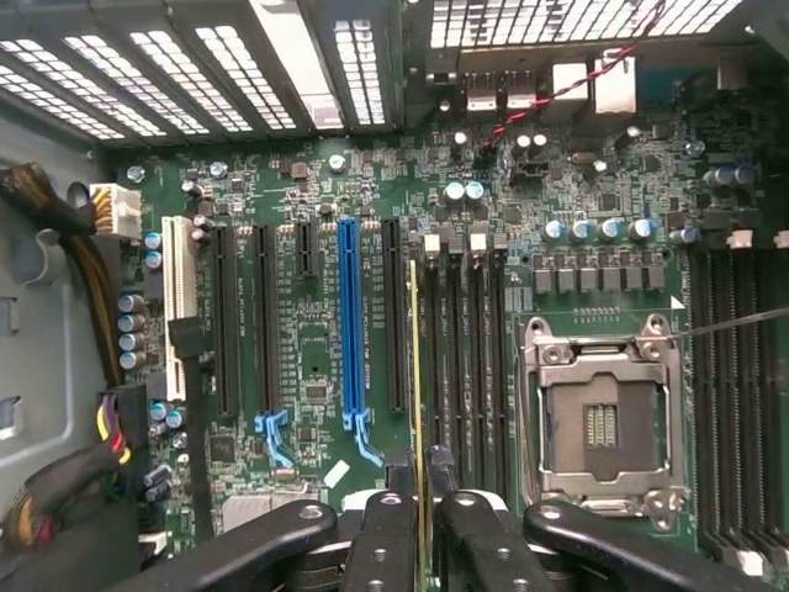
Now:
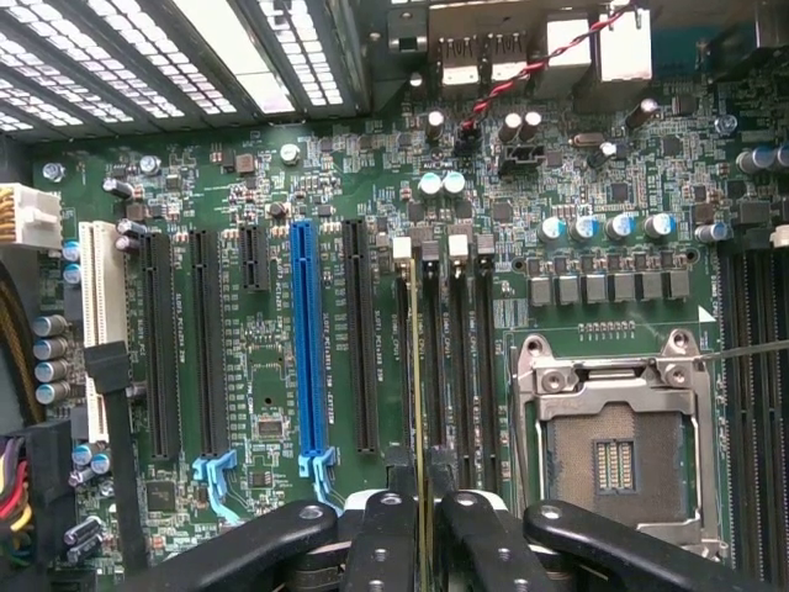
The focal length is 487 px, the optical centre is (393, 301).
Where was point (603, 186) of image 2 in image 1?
[595, 196]
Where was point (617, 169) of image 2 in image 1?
[607, 182]
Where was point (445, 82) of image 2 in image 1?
[469, 108]
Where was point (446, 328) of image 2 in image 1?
[465, 310]
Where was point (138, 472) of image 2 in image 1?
[204, 428]
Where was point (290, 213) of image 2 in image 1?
[336, 213]
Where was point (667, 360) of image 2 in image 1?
[645, 339]
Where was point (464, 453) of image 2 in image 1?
[478, 413]
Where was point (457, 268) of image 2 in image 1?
[476, 260]
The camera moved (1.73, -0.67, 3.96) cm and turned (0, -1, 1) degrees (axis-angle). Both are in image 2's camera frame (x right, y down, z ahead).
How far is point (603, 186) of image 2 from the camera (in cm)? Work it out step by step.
Same point in image 1: (595, 196)
Lens distortion: small
With the camera's turn undone = (595, 196) rotated by (0, 1, -1) degrees = (603, 192)
Parallax in y = 192 − 186 = 6 px, too small to triangulate
Depth by eye ≈ 18.9 cm
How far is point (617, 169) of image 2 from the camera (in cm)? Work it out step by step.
Same point in image 1: (607, 182)
Lens distortion: small
With the camera's turn undone = (607, 182) rotated by (0, 1, -1) degrees = (615, 177)
Parallax in y = 177 − 169 = 8 px, too small to triangulate
Depth by eye ≈ 18.8 cm
